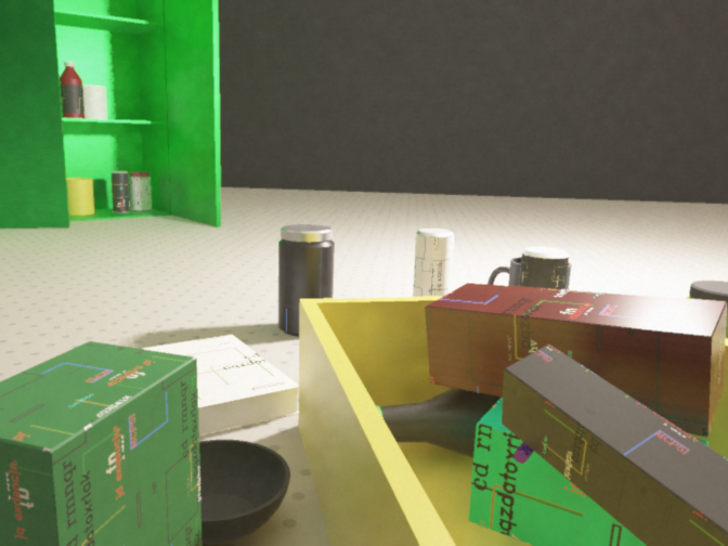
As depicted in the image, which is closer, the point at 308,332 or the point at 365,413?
the point at 365,413

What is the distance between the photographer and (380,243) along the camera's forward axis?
154.8 cm

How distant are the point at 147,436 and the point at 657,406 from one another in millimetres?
307

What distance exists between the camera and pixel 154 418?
252 millimetres

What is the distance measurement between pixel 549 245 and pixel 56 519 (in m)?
1.53

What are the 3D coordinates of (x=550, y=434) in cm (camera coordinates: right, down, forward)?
(9.9, 8.6, 32.9)

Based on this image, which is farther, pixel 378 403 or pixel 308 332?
pixel 378 403

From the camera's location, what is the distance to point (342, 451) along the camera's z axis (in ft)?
1.14

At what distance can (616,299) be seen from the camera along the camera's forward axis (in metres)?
0.45

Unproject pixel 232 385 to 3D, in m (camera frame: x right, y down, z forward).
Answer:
(-0.125, 0.107, 0.564)

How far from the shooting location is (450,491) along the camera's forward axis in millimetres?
457

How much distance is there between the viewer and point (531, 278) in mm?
722

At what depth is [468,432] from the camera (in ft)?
1.58

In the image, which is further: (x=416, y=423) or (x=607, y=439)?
(x=416, y=423)

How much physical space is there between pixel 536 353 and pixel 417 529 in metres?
0.16

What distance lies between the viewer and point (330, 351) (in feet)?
1.31

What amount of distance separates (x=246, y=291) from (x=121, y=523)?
79.1cm
